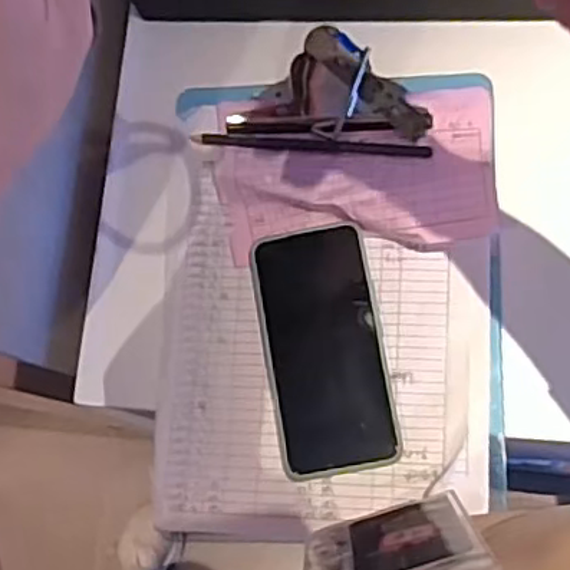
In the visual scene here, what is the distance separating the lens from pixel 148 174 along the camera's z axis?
0.584m

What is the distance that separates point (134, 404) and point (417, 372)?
191 millimetres

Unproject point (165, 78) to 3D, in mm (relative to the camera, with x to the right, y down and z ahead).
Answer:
(-86, -150, 601)

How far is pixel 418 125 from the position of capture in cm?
54.9

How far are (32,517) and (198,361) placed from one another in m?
0.965

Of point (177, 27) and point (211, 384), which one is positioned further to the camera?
point (177, 27)

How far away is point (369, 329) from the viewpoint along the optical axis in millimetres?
516

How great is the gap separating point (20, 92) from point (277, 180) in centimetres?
29.3

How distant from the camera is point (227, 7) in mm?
608

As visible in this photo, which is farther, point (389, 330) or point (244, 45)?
point (244, 45)

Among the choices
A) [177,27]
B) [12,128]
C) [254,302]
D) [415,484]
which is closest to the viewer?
[12,128]

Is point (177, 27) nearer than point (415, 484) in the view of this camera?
No

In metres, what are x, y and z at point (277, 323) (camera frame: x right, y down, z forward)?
(-0.005, 0.026, 0.528)

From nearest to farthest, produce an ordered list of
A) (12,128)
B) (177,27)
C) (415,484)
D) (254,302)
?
(12,128) < (415,484) < (254,302) < (177,27)

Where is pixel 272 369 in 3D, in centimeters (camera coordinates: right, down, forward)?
(-0.8, 5.6, 52.5)

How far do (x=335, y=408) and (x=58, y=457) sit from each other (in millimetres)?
967

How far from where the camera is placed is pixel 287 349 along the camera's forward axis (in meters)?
0.523

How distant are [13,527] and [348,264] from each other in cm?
106.0

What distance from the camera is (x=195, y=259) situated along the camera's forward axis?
1.838ft

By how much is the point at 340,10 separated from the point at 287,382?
0.274 metres

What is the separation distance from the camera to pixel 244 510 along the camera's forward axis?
20.09 inches

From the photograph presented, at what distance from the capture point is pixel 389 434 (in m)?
0.496

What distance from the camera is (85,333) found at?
0.558 metres
